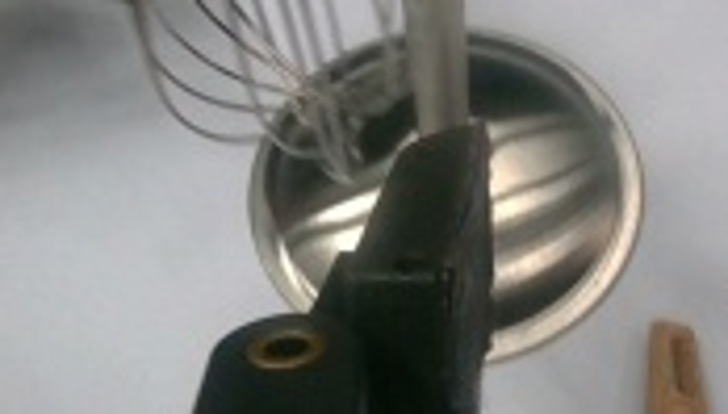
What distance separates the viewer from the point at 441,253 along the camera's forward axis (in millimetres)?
76

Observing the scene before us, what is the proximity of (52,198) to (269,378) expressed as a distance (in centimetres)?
31.8

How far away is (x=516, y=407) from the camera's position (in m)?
0.305

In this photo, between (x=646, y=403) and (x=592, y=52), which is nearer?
(x=646, y=403)

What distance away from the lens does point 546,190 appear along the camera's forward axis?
337 mm

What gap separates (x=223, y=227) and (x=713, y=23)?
22.0 centimetres

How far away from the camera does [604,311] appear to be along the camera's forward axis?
1.038 ft

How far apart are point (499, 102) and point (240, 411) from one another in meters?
0.306

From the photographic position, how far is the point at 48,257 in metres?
0.355

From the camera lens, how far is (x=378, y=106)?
36.6cm

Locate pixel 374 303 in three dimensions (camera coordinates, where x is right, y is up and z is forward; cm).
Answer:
(0.1, -0.8, 7.4)

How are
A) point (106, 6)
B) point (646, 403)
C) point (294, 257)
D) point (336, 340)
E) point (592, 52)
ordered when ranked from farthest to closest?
point (106, 6), point (592, 52), point (294, 257), point (646, 403), point (336, 340)

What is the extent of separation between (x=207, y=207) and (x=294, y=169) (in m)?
0.035

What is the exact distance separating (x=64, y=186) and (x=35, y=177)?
1.2cm

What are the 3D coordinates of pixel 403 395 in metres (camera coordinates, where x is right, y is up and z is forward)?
(0.004, -0.015, 0.076)

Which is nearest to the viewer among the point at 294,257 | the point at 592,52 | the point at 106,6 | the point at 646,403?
the point at 646,403

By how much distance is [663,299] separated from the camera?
1.036 ft

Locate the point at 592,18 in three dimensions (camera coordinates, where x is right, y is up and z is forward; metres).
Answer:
(0.098, 0.081, 0.381)

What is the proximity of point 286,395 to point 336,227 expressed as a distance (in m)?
0.275

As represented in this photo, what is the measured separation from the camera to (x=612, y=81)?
0.364m

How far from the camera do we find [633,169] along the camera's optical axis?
338 millimetres

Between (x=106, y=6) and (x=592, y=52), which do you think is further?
(x=106, y=6)
